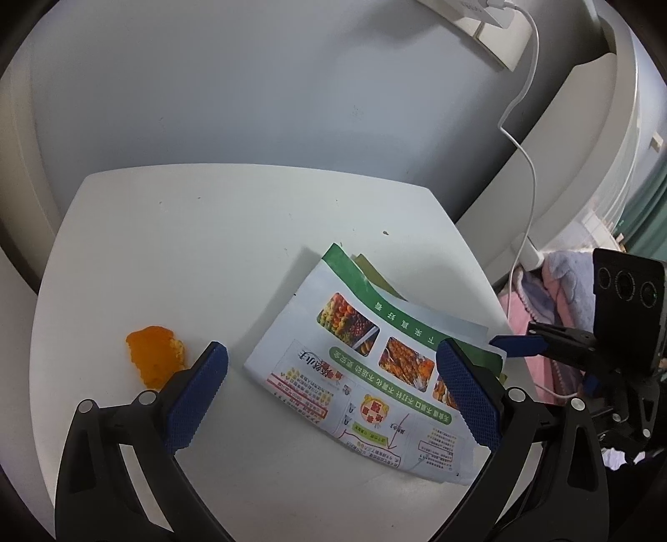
> Estimate depth: point x=524, y=118.
10.4 inches.
> Any idea how far point x=478, y=370 is from point x=524, y=118?
16.6 inches.
> Which lies at the greater depth: point x=304, y=290 or point x=207, y=163?
Point x=207, y=163.
> Which of these two is further from the camera: point x=478, y=370, point x=352, y=425?
Point x=352, y=425.
> What's the distance from my viewpoint to point x=238, y=91?
6.6 inches.
> In this picture, how far from the camera is point x=280, y=481?
3.2 inches.
> How far does point x=280, y=481 sit from point x=352, y=425?
1.8 inches.
